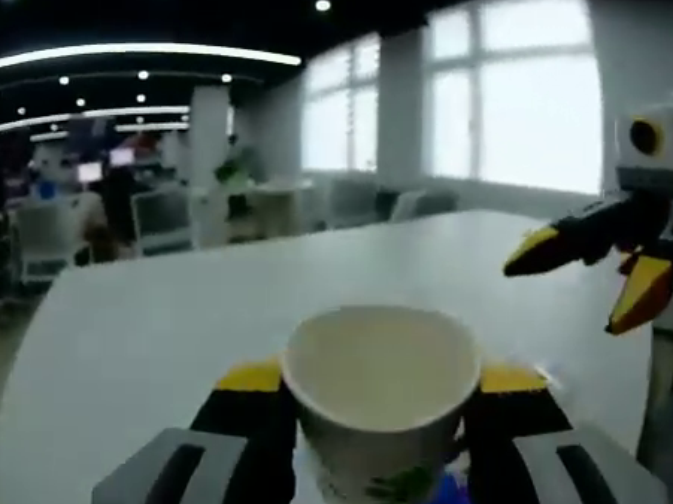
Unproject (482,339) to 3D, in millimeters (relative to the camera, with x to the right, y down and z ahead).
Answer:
(242, 152, 482)

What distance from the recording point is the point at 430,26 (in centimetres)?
252.1

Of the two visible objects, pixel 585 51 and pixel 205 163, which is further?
pixel 205 163

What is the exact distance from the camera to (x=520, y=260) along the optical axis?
0.181 metres

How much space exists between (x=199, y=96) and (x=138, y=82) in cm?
129.0

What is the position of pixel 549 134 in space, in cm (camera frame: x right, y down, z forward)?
(161.8, -88.8, 190.6)

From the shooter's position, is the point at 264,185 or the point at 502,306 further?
the point at 264,185

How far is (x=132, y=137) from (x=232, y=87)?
2308mm

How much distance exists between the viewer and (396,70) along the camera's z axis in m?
2.998

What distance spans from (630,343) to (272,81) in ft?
19.811

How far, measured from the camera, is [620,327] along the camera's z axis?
10.7 cm

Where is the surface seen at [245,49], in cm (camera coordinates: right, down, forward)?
(-129.1, -260.5, 344.7)

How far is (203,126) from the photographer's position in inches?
199.54

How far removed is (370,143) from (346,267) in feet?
9.683

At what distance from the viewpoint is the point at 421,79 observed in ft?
9.101

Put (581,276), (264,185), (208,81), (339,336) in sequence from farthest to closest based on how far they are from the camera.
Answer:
1. (208,81)
2. (264,185)
3. (581,276)
4. (339,336)

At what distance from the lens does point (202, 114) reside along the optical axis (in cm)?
501.2

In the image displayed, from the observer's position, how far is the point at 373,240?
1.172 metres

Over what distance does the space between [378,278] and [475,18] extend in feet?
9.193

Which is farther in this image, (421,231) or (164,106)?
(164,106)

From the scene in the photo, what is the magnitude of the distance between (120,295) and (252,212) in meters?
3.376

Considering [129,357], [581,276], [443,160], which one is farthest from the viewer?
[443,160]

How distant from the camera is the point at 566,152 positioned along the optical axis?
1.830 meters
